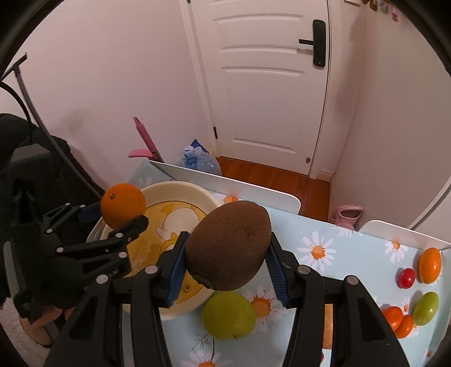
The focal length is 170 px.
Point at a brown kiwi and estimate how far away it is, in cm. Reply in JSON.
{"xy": [227, 246], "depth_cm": 8.8}
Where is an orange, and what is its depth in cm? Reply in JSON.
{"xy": [123, 203], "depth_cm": 16.1}
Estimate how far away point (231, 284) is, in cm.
8.7
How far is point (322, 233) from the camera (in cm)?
20.6
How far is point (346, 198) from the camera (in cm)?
73.3
